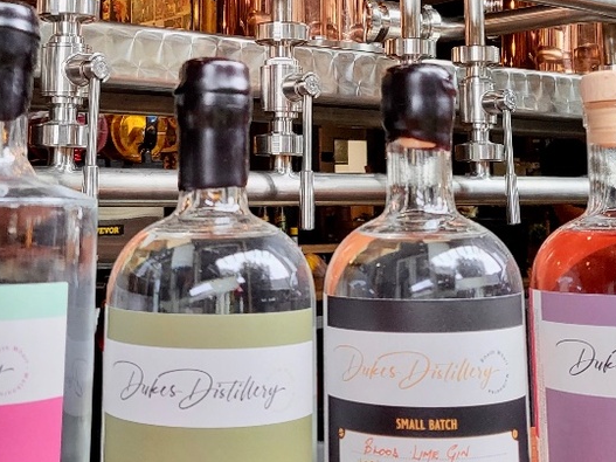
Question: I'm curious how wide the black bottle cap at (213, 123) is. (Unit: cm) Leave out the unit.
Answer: 2.7

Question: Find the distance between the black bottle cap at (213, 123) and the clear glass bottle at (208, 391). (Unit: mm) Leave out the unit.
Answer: 98

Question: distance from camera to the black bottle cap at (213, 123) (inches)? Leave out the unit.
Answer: 15.1

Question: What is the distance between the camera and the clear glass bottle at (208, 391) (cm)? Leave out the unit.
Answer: 37.6

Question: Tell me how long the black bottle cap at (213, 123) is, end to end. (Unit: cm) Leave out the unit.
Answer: 4.7

